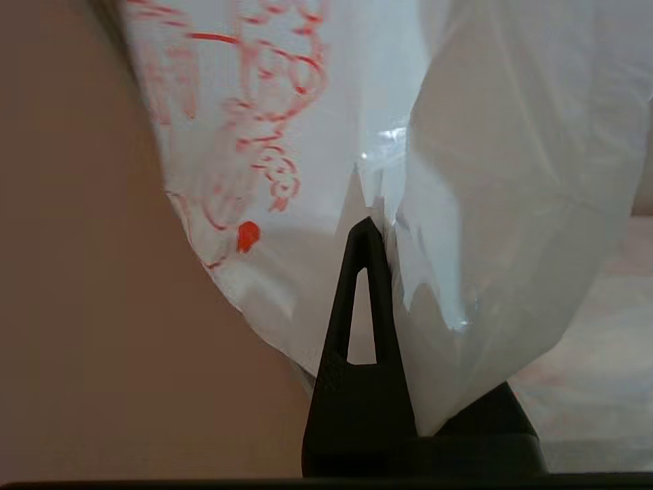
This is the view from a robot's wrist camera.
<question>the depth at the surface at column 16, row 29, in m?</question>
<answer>I'd say 0.347 m.</answer>
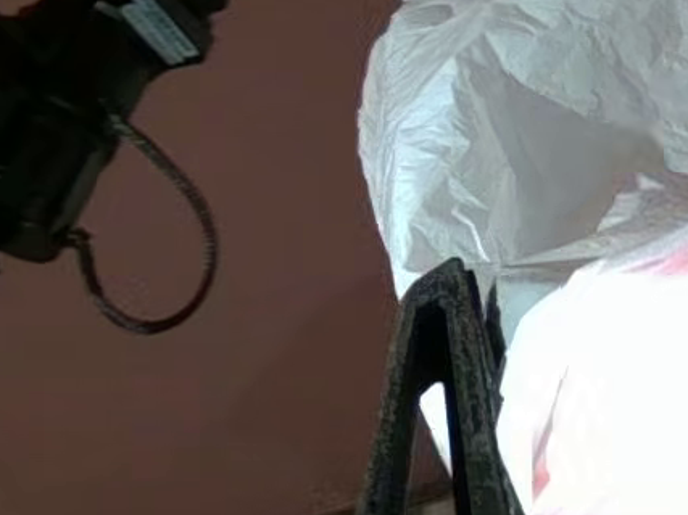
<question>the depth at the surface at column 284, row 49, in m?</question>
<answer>I'd say 1.031 m.</answer>
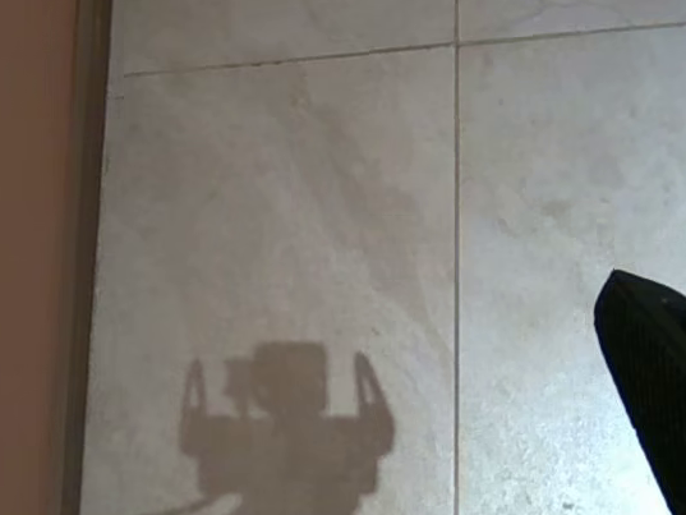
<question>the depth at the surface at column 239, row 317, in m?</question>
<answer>I'd say 0.695 m.</answer>
